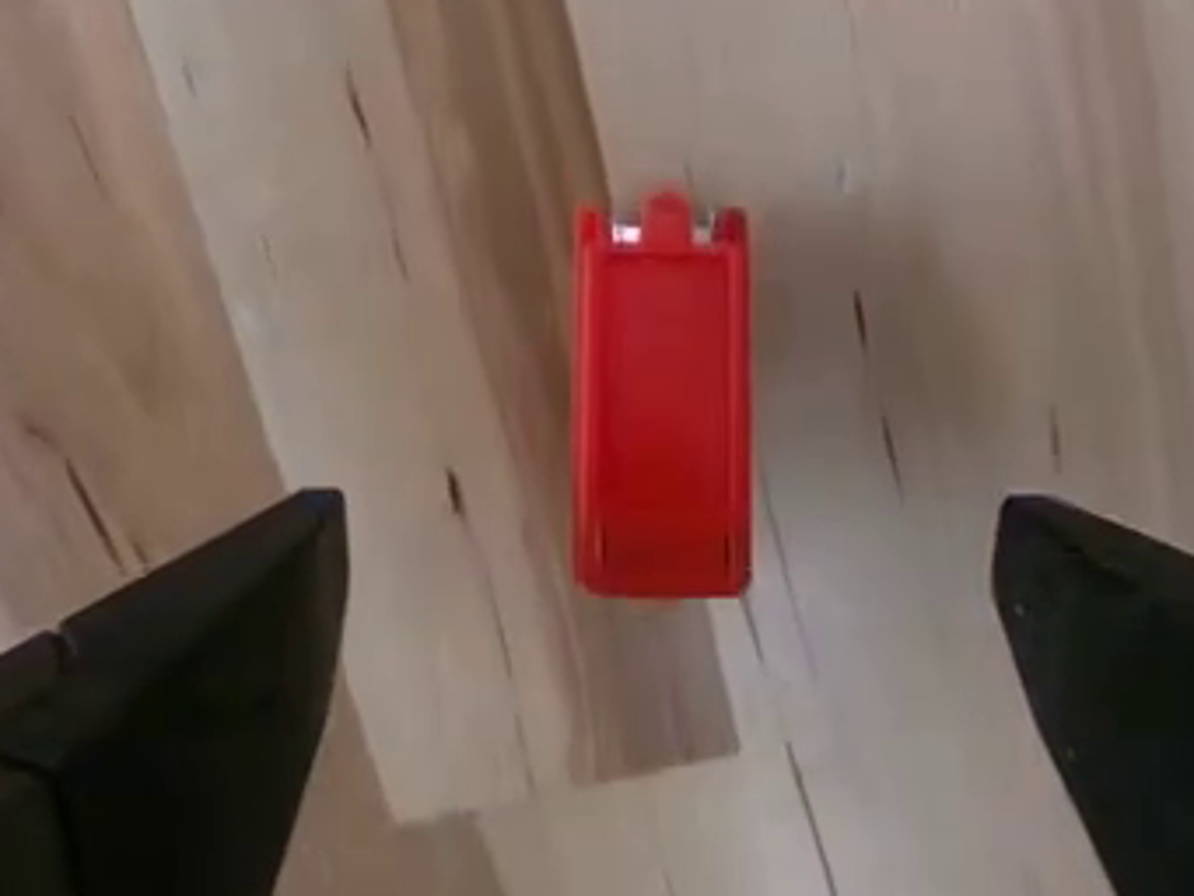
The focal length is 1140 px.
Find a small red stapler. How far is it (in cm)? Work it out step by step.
Pixel: (663, 404)
Opposite edges: (661, 194), (661, 596)
Size in the image = 596 − 194 = 402 px
Real size ≈ 3.9 cm
Depth = focal length × real size / size in the image = 1140 × 3.9 / 402 = 11.1 cm
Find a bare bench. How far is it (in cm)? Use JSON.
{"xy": [1132, 148], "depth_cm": 12.1}
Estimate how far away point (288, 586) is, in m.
0.090
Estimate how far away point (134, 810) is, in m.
0.068
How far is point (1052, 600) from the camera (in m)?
0.096
